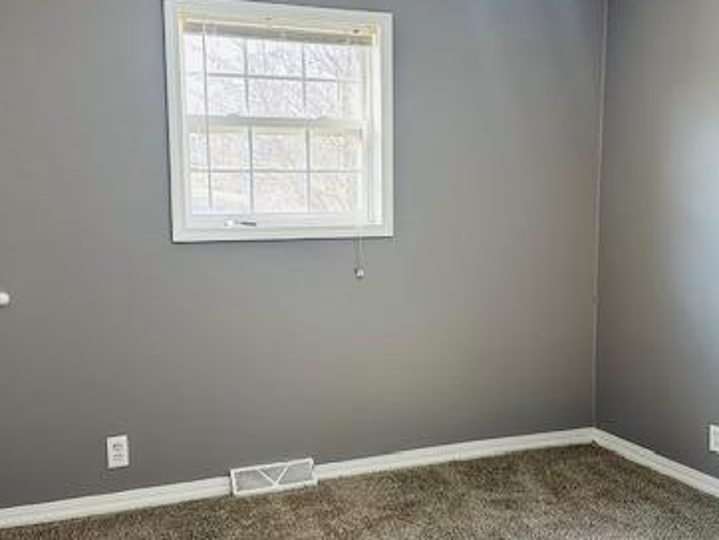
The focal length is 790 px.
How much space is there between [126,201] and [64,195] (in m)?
0.23

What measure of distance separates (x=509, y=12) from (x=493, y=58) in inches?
9.2

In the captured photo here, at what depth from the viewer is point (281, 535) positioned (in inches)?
121

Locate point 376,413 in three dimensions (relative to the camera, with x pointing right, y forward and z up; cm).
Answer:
(8, 378, -69)

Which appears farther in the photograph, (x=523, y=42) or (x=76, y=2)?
(x=523, y=42)

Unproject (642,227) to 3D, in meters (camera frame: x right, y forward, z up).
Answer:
(1.38, 3.82, 0.21)

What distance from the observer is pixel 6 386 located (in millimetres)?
3187

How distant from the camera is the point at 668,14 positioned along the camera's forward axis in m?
3.61

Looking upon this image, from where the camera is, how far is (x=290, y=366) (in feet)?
11.8

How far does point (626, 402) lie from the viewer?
3.96m

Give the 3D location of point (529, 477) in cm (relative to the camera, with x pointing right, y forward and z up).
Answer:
(80, 366, -97)

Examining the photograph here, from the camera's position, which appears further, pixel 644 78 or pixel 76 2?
pixel 644 78

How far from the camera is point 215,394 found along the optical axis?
349 cm

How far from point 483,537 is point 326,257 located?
4.58 feet

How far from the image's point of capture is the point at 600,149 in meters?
4.08

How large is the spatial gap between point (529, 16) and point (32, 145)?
235 cm

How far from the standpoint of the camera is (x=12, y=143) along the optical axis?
3.12m

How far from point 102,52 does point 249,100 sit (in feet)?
2.05

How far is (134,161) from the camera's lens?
10.8 ft

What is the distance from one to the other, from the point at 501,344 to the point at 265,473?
1333mm
